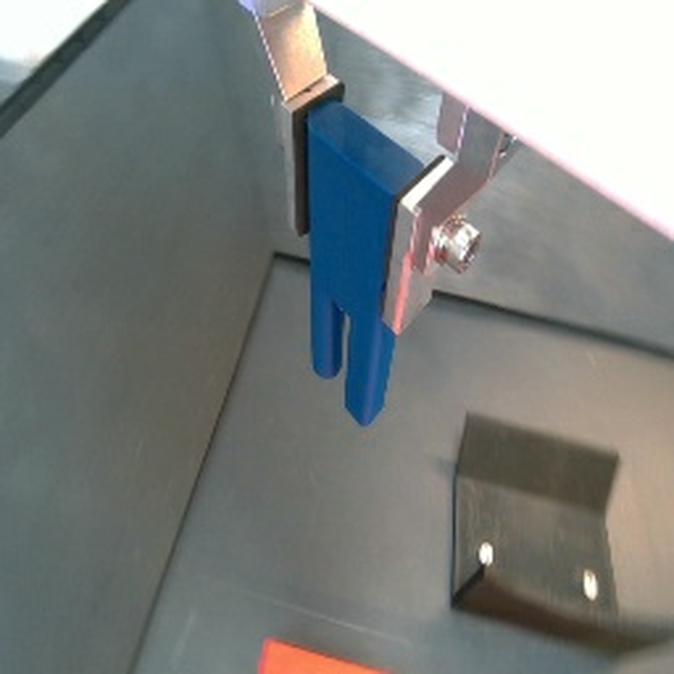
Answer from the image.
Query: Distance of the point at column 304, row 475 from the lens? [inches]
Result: 13.5
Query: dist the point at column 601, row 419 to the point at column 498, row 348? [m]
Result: 0.100
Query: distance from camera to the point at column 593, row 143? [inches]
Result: 2.5
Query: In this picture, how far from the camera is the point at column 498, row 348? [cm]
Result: 40.7
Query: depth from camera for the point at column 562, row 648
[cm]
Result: 28.8
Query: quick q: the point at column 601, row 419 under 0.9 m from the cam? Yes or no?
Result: yes
